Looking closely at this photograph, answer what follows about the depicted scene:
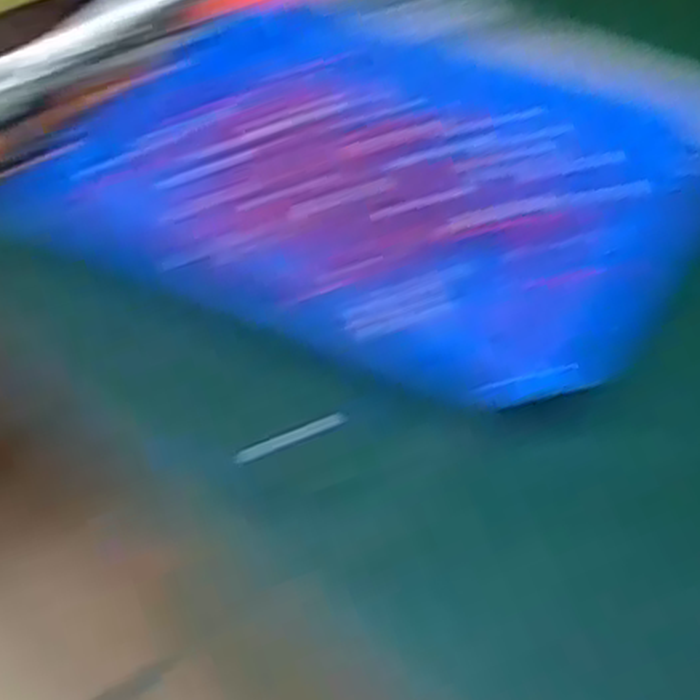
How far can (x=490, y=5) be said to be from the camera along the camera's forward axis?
58.7 centimetres

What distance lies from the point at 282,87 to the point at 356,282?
184mm

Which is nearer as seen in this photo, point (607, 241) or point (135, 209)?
point (607, 241)

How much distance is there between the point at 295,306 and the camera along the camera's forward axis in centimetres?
46.4

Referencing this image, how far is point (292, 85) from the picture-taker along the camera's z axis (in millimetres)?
584

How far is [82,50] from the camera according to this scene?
0.61 meters

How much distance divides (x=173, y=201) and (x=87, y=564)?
0.76 metres

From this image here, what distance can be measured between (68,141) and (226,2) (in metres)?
0.16

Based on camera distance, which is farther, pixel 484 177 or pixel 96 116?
pixel 96 116

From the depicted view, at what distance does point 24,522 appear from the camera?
45.39 inches

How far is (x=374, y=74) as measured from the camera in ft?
1.88

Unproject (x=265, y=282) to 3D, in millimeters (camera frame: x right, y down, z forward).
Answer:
(-44, -35, 474)

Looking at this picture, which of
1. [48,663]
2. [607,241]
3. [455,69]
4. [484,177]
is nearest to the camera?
[607,241]

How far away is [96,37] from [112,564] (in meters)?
0.75

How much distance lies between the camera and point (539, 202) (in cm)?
49.4

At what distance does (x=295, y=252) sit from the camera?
0.48 m

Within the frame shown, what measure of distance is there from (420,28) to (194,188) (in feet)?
0.60

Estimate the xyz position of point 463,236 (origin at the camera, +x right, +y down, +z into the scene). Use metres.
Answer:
(0.060, -0.060, 0.482)

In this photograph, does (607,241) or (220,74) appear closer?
(607,241)

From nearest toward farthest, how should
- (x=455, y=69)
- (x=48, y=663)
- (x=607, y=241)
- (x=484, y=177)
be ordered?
1. (x=607, y=241)
2. (x=484, y=177)
3. (x=455, y=69)
4. (x=48, y=663)

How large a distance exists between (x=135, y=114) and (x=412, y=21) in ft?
0.62

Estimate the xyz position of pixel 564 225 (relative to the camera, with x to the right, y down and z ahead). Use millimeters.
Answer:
(111, -65, 477)

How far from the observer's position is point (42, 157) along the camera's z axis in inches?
22.03
